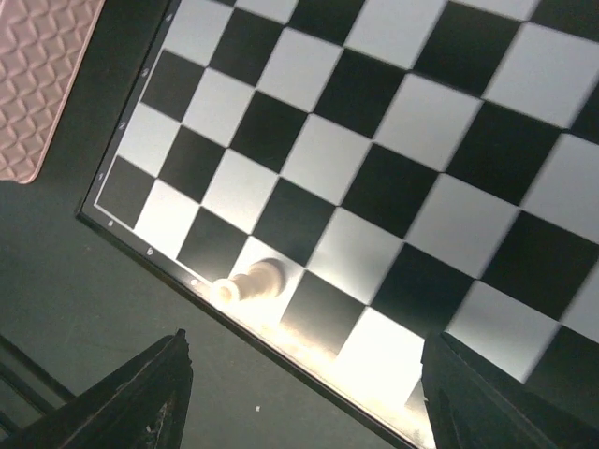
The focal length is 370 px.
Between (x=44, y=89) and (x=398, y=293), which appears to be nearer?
(x=398, y=293)

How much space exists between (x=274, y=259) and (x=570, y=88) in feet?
0.442

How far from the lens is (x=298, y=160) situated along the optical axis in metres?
0.168

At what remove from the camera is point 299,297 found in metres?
0.166

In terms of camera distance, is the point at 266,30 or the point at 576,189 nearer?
the point at 576,189

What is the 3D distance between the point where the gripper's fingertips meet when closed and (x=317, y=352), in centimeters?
7.1

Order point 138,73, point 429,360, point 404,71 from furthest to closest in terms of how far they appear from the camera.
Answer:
point 138,73, point 404,71, point 429,360

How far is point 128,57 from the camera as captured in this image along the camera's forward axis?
0.731 feet

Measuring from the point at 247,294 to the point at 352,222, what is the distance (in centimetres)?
5.4

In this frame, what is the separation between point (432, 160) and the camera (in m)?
0.149

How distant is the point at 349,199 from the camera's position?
0.160 meters

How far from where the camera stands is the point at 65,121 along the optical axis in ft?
0.787

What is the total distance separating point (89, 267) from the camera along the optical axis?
0.753 feet

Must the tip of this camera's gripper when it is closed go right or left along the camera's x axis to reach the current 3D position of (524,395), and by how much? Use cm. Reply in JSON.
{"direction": "right", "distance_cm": 3.5}

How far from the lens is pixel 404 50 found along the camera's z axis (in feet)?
0.504

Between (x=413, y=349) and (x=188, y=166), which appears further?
(x=188, y=166)

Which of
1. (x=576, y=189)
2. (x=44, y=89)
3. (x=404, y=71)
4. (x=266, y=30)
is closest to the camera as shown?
(x=576, y=189)

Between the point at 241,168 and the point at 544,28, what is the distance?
0.136 metres

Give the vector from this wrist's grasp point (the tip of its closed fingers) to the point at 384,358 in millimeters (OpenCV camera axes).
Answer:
(34, 23, 58)

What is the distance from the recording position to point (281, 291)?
0.554 ft

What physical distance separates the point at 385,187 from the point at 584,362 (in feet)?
0.317

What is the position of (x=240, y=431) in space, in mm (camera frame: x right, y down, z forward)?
(-30, 109, 193)

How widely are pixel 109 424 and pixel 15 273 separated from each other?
256 mm

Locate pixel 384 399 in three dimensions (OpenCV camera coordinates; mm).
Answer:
(37, 73, 153)

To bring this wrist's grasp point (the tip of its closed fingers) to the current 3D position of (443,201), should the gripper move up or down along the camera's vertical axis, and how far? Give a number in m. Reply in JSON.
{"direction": "up", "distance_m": 0.043}

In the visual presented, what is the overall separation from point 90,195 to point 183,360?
6.31 inches

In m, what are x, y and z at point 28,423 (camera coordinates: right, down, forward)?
(-0.179, 0.133, 0.243)
